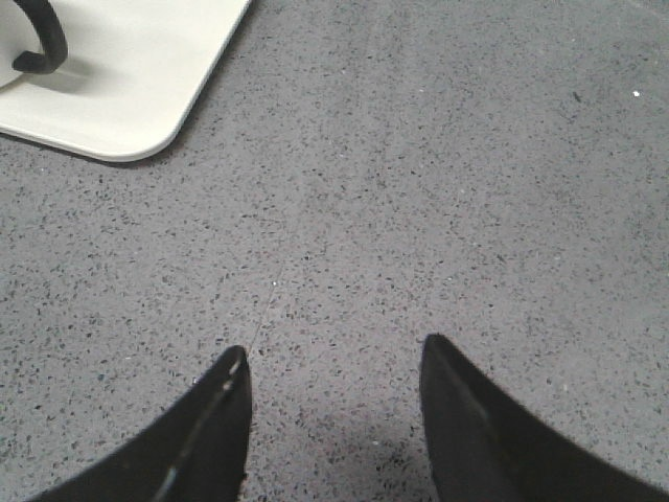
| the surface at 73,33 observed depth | 36.7cm. |
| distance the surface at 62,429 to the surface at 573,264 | 28.9cm. |
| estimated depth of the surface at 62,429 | 23.2cm. |
